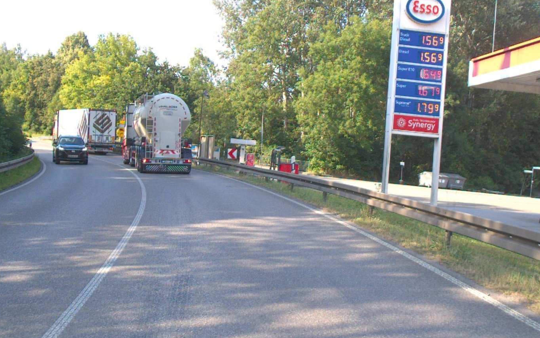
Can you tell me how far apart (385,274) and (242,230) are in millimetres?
4199

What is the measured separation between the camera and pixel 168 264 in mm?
8230

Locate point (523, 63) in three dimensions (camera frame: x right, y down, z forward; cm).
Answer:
(795, -316, 2021)

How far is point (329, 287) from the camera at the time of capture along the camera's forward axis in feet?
23.1

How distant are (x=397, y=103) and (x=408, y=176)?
165ft

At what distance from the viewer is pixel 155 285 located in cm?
705

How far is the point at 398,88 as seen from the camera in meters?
19.9

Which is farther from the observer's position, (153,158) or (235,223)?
(153,158)

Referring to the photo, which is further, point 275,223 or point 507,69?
point 507,69

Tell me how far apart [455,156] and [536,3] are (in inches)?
910

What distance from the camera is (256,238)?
10.6 meters

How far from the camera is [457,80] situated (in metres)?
61.9

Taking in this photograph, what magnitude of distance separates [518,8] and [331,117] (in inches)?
1124

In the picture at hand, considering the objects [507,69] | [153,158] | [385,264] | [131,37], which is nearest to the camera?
[385,264]

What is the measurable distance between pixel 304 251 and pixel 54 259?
353 cm

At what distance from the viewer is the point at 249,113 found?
2695 inches

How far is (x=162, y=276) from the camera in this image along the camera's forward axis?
746cm

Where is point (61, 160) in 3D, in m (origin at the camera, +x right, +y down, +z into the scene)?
(-12.87, -0.52, 39.00)

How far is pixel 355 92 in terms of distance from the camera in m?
58.9

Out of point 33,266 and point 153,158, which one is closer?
point 33,266

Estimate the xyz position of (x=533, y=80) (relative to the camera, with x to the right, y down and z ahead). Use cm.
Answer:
(936, -299, 2296)

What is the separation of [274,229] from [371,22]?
5829cm

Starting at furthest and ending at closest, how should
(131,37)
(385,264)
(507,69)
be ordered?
(131,37), (507,69), (385,264)
